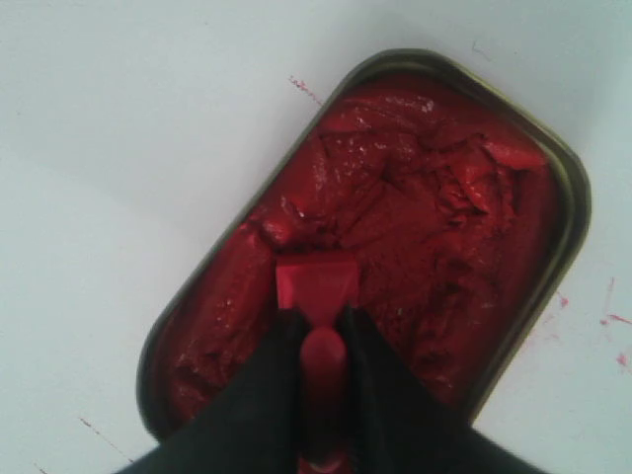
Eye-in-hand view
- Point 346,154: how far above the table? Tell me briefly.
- It's 1.6 cm up.
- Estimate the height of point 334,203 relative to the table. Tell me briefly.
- Its height is 1.6 cm.
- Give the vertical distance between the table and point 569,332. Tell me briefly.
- Its height is 0.0 cm.
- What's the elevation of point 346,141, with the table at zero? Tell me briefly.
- Its height is 1.7 cm.
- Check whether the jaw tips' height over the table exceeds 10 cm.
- No
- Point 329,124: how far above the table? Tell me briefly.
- It's 1.6 cm up.
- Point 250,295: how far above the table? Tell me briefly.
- Its height is 2.1 cm.
